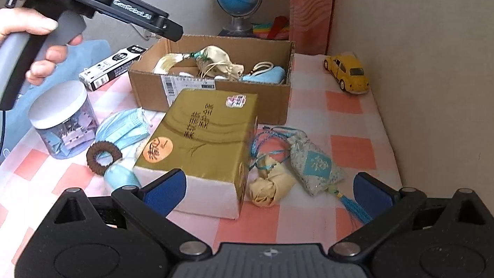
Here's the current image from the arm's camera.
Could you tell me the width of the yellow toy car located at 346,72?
roughly 5.5 cm
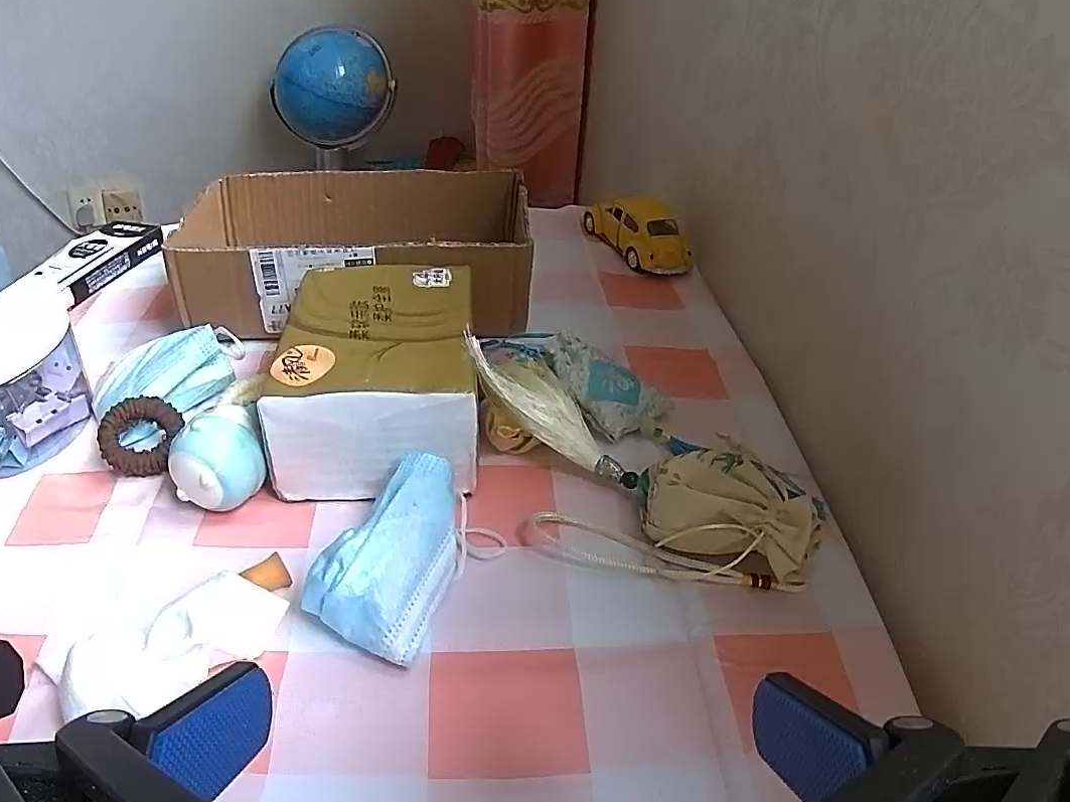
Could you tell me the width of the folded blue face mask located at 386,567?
roughly 4.5 cm
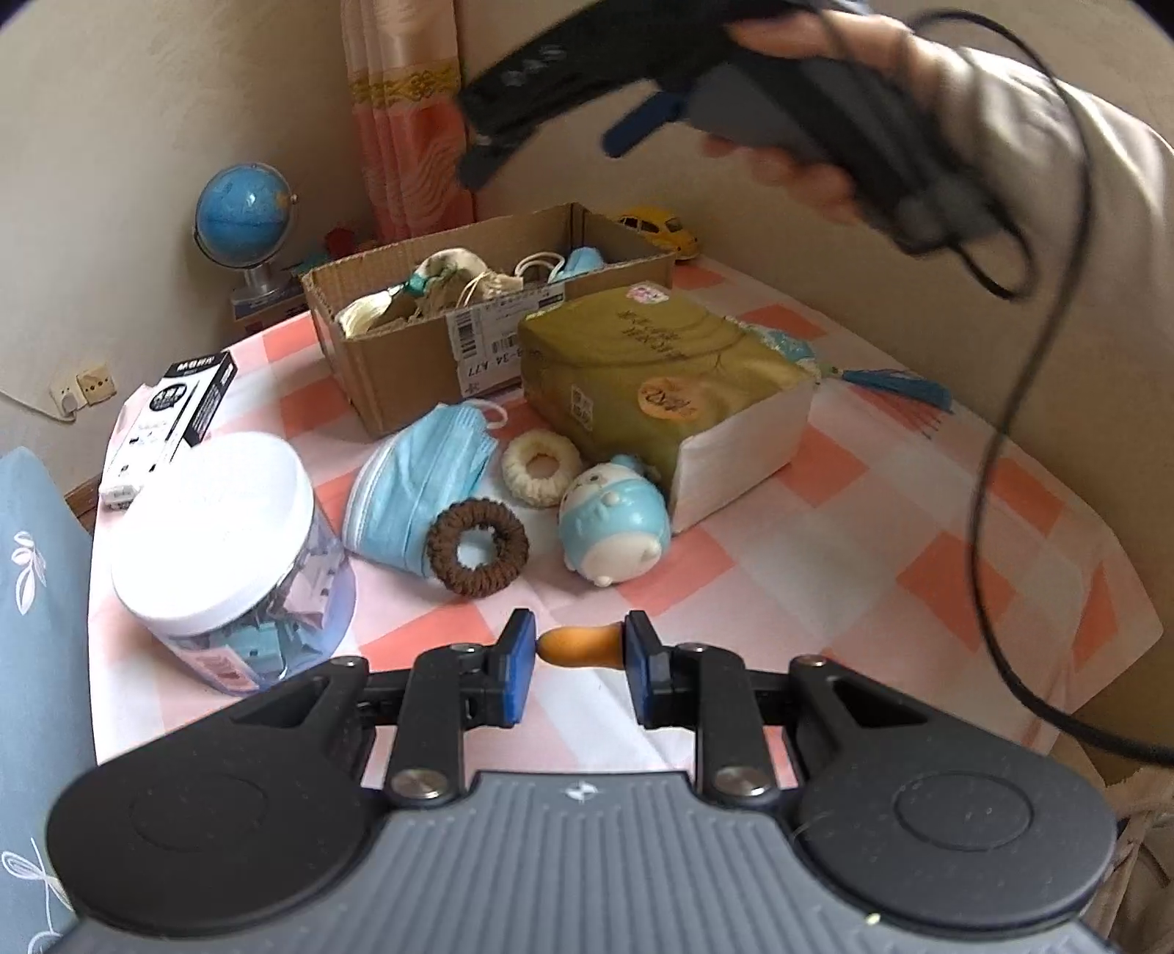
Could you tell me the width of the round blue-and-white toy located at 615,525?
roughly 4.6 cm
